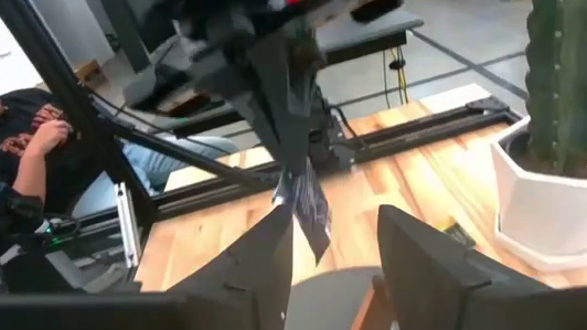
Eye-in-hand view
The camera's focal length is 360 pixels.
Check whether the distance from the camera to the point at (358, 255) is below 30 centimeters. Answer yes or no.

No

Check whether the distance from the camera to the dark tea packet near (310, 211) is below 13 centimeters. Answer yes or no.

No

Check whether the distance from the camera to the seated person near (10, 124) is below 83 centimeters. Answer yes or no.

No

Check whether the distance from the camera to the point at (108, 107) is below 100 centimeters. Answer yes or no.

Yes

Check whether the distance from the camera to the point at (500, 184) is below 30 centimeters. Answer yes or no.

No

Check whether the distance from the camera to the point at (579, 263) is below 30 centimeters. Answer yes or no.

No

